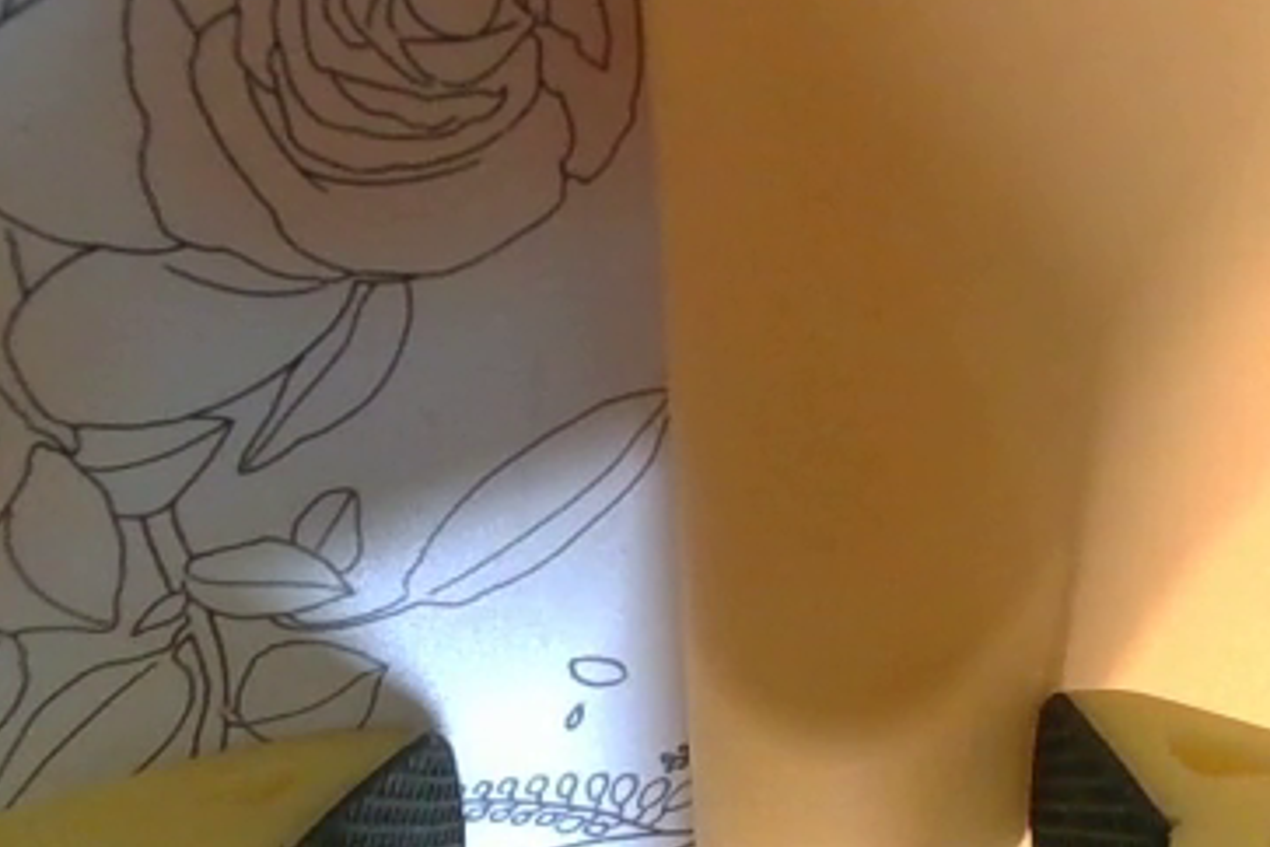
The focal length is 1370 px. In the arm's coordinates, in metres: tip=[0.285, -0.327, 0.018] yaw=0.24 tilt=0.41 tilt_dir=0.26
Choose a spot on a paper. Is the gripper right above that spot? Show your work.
Paper: at (117, 236)
Where the gripper would land: (705, 716)
Error right in the picture: about -0.031 m
Error up in the picture: about 0.044 m
Picture right, in the arm's axes = (cos(yaw), sin(yaw)) = (cos(0.24), sin(0.24)) = (0.971, 0.238)
Picture up, in the arm's axes = (-sin(yaw), cos(yaw)) = (-0.238, 0.971)
Move = error right * picture right + error up * picture up = -0.031 * (0.971, 0.238) + 0.044 * (-0.238, 0.971) = (-0.041, 0.035) m
Target = tip + move = (0.285, -0.327) + (-0.041, 0.035) = (0.244, -0.292) m
Distance to move = sqrt((-0.041)^2 + 0.035^2) = 0.054 m
Lined up (within 0.02 m)? 0.054 >= 0.02, so no
